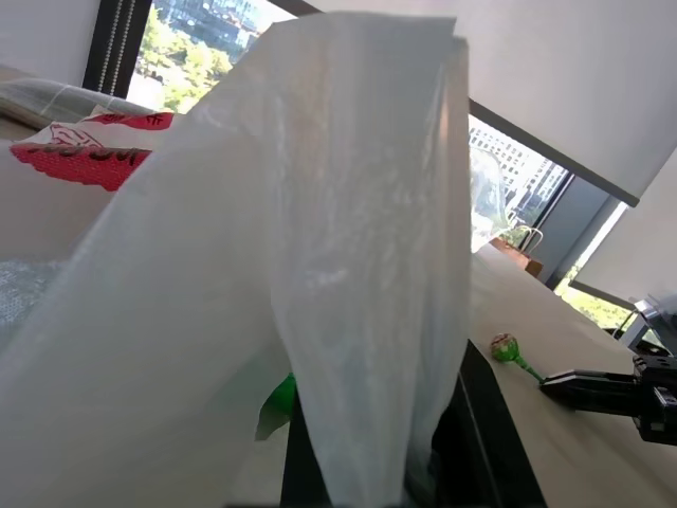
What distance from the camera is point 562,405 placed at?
1.171ft

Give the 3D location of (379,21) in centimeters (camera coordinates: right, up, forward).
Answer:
(0.8, 4.4, 7.7)

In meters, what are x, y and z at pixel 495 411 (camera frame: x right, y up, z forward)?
(0.025, -0.024, 0.064)

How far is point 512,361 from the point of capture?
386 mm

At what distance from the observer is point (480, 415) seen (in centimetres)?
6.3

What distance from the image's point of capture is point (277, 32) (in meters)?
0.084

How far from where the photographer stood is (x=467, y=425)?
62 mm

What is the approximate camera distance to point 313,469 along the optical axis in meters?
0.060

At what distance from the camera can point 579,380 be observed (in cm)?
34.4

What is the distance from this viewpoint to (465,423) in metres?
0.062

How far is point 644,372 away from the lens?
0.310 m
